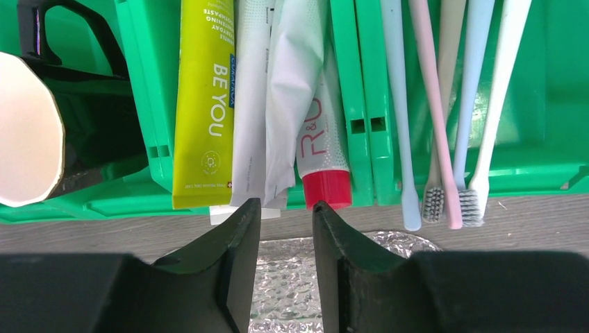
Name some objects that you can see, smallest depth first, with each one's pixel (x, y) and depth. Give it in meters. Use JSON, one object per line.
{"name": "white toothpaste tube", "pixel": [296, 49], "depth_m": 0.160}
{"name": "toothbrush", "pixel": [440, 133], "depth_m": 0.161}
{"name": "toothbrush", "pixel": [492, 114], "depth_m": 0.162}
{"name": "white toothpaste tube", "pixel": [323, 166], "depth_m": 0.164}
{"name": "green plastic organizer", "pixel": [150, 30], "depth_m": 0.165}
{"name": "toothbrush", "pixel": [479, 14], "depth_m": 0.167}
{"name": "toothbrush", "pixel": [446, 67], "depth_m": 0.169}
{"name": "toothbrush", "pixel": [405, 133], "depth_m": 0.170}
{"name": "white toothpaste tube", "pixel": [254, 16], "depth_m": 0.180}
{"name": "black mug", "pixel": [104, 139], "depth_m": 0.182}
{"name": "green plastic organizer", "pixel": [543, 132], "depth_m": 0.188}
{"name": "green plastic organizer", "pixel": [135, 195], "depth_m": 0.238}

